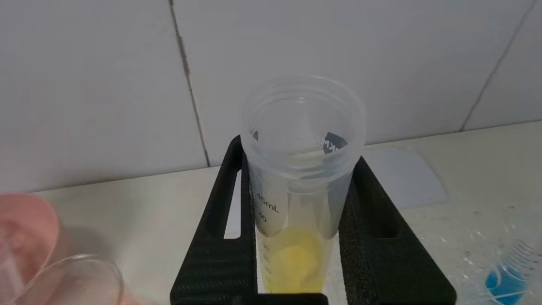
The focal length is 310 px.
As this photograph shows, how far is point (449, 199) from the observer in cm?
41.1

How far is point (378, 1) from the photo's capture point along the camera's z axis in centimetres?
32.9

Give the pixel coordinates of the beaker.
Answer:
(74,291)

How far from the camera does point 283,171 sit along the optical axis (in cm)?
8.8

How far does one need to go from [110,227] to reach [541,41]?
60.3cm

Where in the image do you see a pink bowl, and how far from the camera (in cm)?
[2, 242], 34.7 cm

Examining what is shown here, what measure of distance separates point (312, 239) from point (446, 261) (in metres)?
0.322

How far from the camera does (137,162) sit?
16.88 inches

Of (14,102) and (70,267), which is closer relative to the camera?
(70,267)

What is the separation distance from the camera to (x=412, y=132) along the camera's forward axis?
0.485 m

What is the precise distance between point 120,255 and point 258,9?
1.047 ft

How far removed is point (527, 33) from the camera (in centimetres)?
39.3

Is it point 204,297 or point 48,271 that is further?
point 48,271

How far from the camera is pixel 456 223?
0.387 m

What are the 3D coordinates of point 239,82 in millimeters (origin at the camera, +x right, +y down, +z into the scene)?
(-37, -82, 371)

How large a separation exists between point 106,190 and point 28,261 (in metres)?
0.120

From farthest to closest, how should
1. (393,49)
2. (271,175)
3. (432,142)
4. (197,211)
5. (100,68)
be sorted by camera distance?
(432,142) → (197,211) → (393,49) → (100,68) → (271,175)

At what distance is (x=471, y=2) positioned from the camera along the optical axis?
13.74 inches

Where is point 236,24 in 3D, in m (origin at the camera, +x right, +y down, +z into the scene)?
(-0.036, -0.131, 0.320)
